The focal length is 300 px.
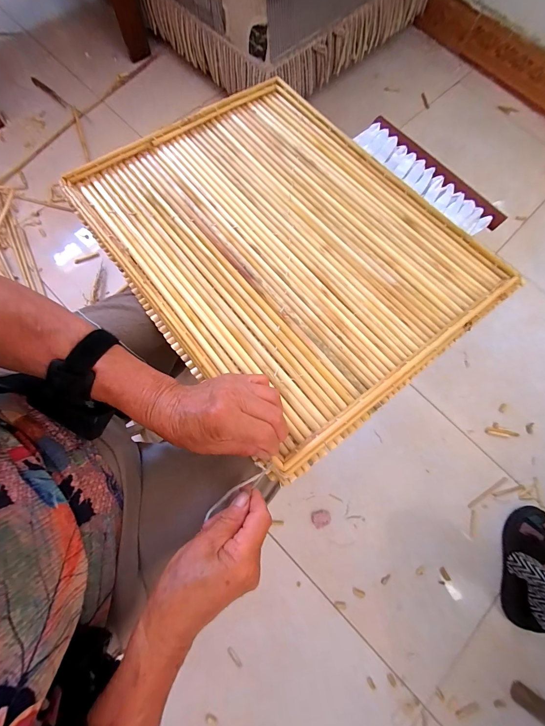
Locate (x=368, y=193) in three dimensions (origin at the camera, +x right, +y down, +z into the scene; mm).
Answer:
(125, -222, 389)

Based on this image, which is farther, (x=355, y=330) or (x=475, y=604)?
(x=475, y=604)

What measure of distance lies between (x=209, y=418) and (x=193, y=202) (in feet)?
1.01

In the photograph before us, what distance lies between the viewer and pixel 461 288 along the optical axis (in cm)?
34.8

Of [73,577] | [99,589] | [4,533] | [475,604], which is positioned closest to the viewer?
[4,533]

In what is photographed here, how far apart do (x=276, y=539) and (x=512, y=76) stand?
149.7 cm

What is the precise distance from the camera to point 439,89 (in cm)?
93.7

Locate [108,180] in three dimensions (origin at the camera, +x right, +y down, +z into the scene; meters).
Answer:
(-0.223, -0.249, 0.402)

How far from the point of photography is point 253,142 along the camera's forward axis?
1.383 feet

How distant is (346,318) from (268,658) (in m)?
0.70

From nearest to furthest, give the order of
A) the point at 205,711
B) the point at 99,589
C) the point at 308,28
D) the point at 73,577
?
the point at 73,577 → the point at 99,589 → the point at 205,711 → the point at 308,28

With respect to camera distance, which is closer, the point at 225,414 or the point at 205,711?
the point at 225,414

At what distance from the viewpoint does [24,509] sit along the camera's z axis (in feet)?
0.71

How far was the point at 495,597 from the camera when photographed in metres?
0.65

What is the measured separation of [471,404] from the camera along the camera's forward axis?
760 mm

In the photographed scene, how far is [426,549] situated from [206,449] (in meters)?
0.66

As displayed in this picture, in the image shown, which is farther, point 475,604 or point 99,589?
point 475,604

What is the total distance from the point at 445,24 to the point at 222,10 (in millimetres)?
710

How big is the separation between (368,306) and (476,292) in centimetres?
12.1

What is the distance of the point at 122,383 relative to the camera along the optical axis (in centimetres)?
26.5

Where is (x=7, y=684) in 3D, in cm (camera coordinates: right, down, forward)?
(-14.1, 17.0, 16.0)

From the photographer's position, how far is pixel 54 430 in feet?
0.97

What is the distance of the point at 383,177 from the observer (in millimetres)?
391
